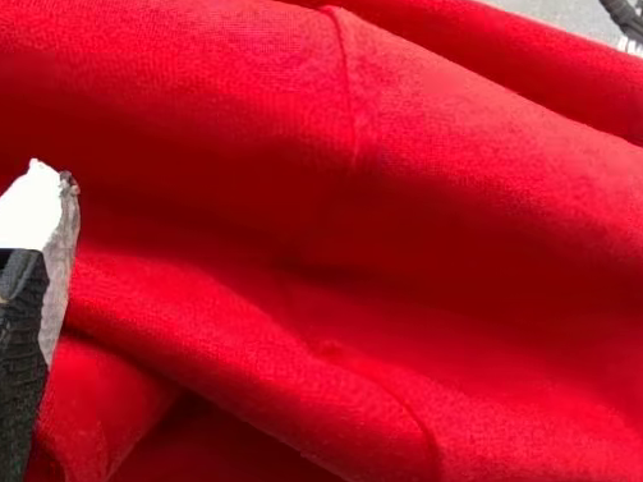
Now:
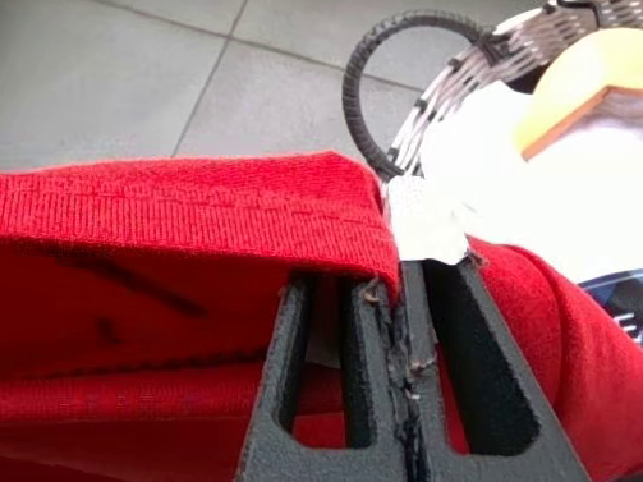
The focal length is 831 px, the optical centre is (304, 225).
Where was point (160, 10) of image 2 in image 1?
out of view
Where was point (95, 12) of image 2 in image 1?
out of view
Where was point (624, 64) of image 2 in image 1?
out of view
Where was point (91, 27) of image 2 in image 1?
out of view
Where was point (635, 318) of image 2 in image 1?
out of view
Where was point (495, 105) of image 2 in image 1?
out of view
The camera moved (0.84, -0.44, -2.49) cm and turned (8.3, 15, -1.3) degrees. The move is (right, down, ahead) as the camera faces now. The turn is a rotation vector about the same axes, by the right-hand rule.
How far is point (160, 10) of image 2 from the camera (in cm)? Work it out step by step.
Match in image 1: out of view, so can't triangulate
Depth ≈ 131.1 cm
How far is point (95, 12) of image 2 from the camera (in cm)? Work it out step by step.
Match in image 1: out of view, so can't triangulate
Depth ≈ 138.9 cm
